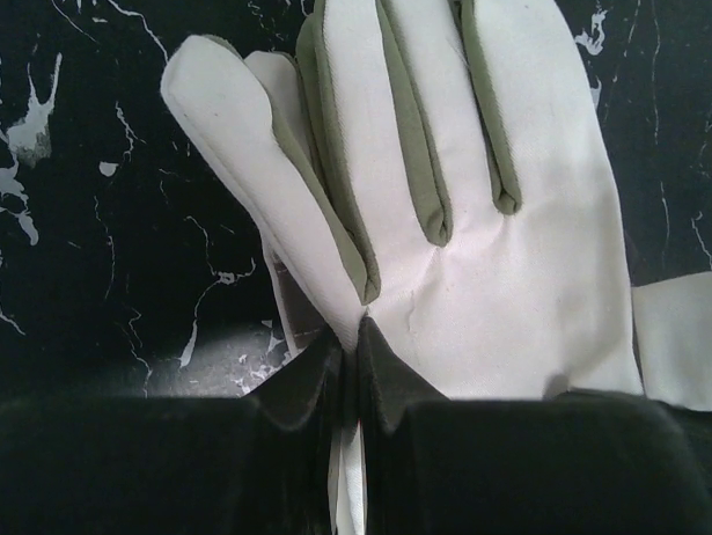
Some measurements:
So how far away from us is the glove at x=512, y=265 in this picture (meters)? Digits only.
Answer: 0.162
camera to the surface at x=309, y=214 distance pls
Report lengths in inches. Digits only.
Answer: 4.9
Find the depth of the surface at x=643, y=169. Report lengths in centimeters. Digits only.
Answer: 26.2
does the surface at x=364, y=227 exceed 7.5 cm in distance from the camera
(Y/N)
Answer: Y
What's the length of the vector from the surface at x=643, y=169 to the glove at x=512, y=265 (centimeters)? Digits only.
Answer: 16.0
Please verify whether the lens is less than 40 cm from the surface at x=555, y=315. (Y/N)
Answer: Y
